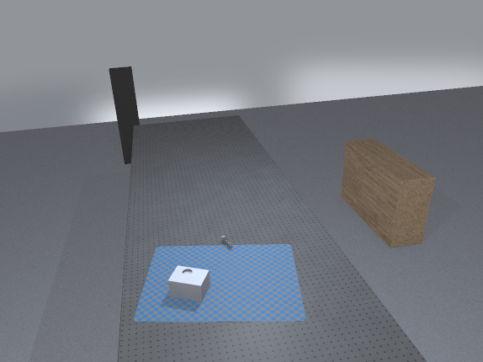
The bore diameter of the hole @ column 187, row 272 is 0.9 in.
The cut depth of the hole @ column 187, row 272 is 0.3 in.
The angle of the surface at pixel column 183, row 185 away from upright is 90°.
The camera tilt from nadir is 65°.
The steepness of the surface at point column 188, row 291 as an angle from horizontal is 90°.
